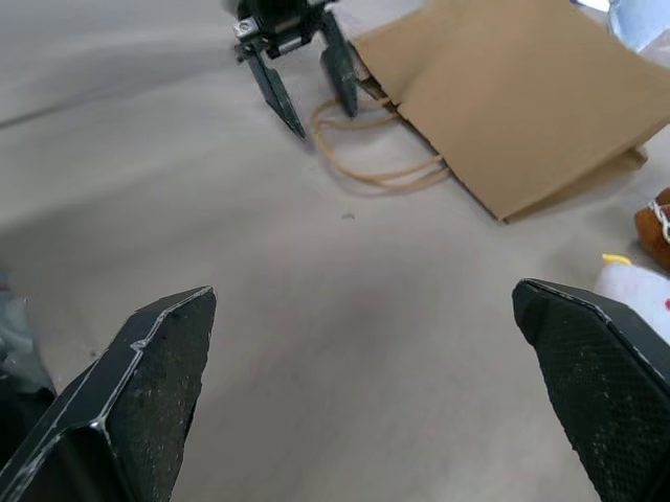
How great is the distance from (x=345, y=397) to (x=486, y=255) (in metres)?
0.12

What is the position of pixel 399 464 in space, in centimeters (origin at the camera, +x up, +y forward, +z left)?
(-8.5, 16.3, -2.8)

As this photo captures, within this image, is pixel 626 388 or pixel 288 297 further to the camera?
pixel 288 297

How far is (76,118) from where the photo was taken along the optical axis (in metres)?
0.29

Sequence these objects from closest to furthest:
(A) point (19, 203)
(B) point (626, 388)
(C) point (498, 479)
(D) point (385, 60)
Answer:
(B) point (626, 388), (C) point (498, 479), (A) point (19, 203), (D) point (385, 60)

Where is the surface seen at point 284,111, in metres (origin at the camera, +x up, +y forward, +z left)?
(0.095, 0.282, 0.031)

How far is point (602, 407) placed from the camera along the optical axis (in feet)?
0.23

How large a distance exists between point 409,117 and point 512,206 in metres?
0.10

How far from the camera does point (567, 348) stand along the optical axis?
80 mm

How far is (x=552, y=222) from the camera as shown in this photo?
0.26m

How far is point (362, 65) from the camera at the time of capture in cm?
34.4

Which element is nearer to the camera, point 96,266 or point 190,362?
point 190,362

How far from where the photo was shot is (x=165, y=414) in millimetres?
70

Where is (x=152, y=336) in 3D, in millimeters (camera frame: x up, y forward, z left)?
(-14, 69, 30)

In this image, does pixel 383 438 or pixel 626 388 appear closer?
pixel 626 388

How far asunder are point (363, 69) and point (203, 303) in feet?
1.00

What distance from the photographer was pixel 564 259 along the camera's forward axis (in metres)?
0.24

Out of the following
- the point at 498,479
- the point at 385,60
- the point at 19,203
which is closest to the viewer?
the point at 498,479

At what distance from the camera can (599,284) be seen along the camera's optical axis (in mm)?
219

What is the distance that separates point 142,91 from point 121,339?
11.79 inches

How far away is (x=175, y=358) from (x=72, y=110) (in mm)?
293

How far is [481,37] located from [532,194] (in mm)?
141

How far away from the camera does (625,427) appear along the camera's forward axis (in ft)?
0.21
